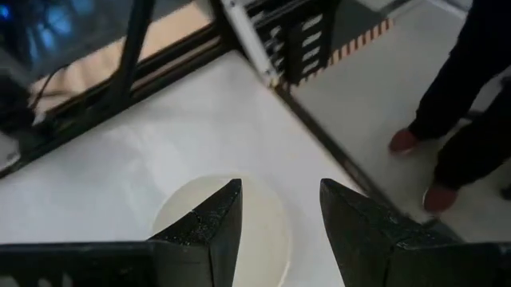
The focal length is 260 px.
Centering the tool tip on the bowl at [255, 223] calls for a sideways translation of 13 mm to the left.
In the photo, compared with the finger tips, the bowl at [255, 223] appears lower.
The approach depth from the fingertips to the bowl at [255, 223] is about 179 mm.
